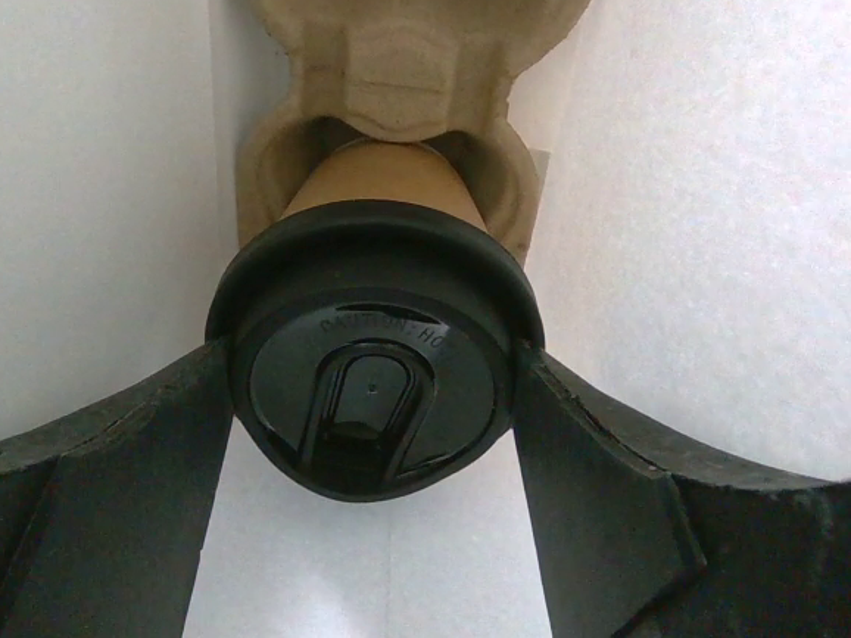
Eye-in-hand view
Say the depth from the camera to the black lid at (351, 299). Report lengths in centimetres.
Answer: 12.0
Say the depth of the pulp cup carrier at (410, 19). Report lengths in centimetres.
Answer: 15.5
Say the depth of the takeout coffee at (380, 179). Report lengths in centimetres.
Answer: 15.0
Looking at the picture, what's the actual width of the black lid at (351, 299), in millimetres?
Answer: 74
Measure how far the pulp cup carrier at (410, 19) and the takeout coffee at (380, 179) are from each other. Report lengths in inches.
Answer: 1.8
